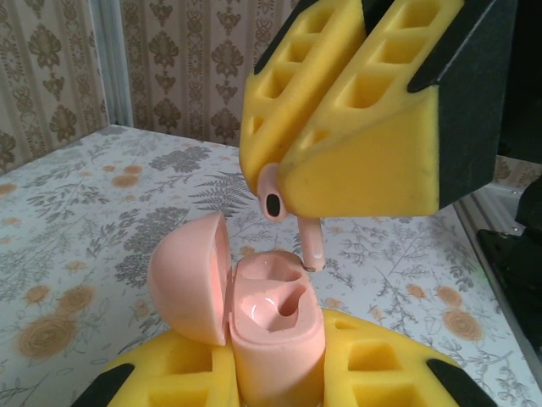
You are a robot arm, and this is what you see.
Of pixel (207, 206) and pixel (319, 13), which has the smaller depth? Pixel (319, 13).
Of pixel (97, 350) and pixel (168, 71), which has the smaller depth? Pixel (97, 350).
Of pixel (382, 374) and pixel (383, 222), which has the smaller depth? Pixel (382, 374).
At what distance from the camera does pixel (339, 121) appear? Around 75 mm.
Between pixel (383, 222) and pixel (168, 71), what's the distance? Around 546 mm.
